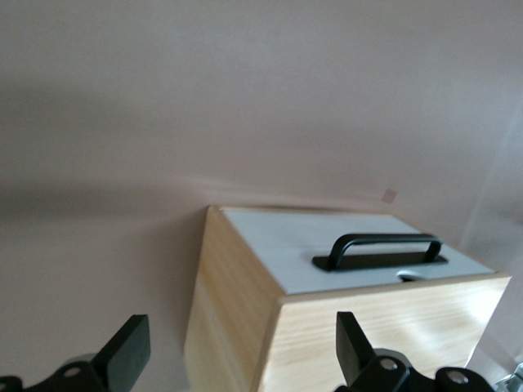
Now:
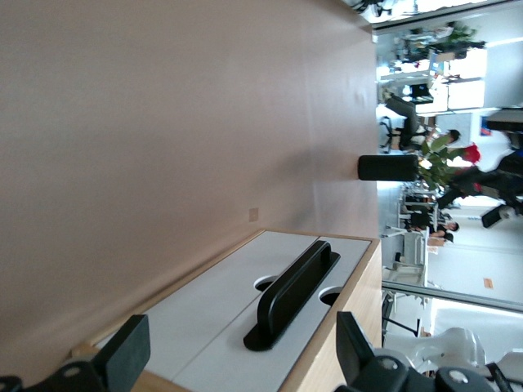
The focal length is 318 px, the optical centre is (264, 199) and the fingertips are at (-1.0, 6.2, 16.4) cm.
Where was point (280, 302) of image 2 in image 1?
[361, 256]
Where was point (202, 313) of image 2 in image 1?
[298, 232]
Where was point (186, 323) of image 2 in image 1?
[283, 231]
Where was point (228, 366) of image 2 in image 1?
[292, 262]
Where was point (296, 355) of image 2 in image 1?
[344, 286]
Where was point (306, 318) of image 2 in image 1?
[373, 275]
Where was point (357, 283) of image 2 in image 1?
[445, 286]
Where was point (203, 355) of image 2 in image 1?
[280, 249]
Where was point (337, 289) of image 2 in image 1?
[419, 277]
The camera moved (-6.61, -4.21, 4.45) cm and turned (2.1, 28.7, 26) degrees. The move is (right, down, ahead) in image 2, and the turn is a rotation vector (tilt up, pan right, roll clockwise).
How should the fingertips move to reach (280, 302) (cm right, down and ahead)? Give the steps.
In image 1: (361, 256)
Lens distortion: small
With the camera's turn undone = (361, 256) rotated by (-2.1, -28.7, -26) degrees = (221, 254)
Shift in x = 221 - 280 = -59 px
Pixels from centre = 221 - 264 = -43 px
Depth = (focal length * move right - pixels from centre * move ahead) / shift = (318 * (-6.61) - (-43) * 4.45) / (-59) = (-2101.98 - (-191.35)) / (-59) = -1910.63 / (-59) = 32.4 cm
Right of the camera = (x - centre x) * depth / focal length = (280 - 264) * 32.4 / 318 = 1.6 cm
Down from the camera = (y - centre y) * depth / focal length = (302 - 199) * 32.4 / 318 = 10.5 cm
From the fingertips = (right, down, depth) - fingertips = (1.6, 10.5, 32.4) - (-1.0, 6.2, 16.4) = (2.6, 4.3, 16.0) cm
If I closed now, would that point be between the fingertips? no
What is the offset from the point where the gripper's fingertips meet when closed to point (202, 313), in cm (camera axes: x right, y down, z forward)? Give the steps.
In image 1: (298, 232)
Lens distortion: small
With the camera's turn undone = (298, 232) rotated by (-2.1, -28.7, -26) degrees = (153, 264)
Shift in x = 153 - 202 = -49 px
Pixels from centre = 153 - 264 = -111 px
Depth = (focal length * move right - pixels from centre * move ahead) / shift = (318 * (-6.61) - (-111) * 4.45) / (-49) = (-2101.98 - (-493.95)) / (-49) = -1608.03 / (-49) = 32.8 cm
Right of the camera = (x - centre x) * depth / focal length = (202 - 264) * 32.8 / 318 = -6.4 cm
Down from the camera = (y - centre y) * depth / focal length = (313 - 199) * 32.8 / 318 = 11.8 cm
From the fingertips = (right, down, depth) - fingertips = (-6.4, 11.8, 32.8) - (-1.0, 6.2, 16.4) = (-5.4, 5.6, 16.4) cm
If I closed now, would that point be between the fingertips? no
